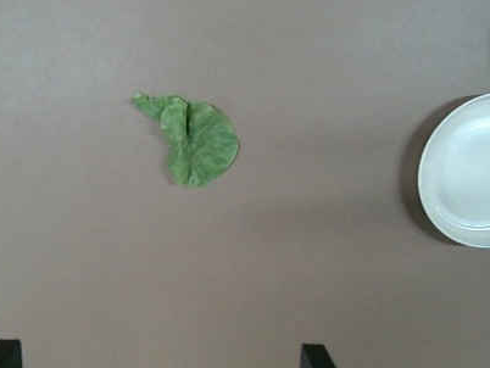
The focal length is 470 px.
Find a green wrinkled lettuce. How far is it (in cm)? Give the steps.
Location: (200, 134)
Opposite edges: (173, 95), (215, 176)
Apparent span = sqrt((215 - 173)^2 + (176 - 95)^2) = 91 px
Actual span: about 11.7 cm
Distance = focal length * actual span / apparent span = 470 * 11.7 / 91 = 60.4 cm
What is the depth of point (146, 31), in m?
0.583
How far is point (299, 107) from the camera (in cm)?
59.9
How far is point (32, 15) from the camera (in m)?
0.581
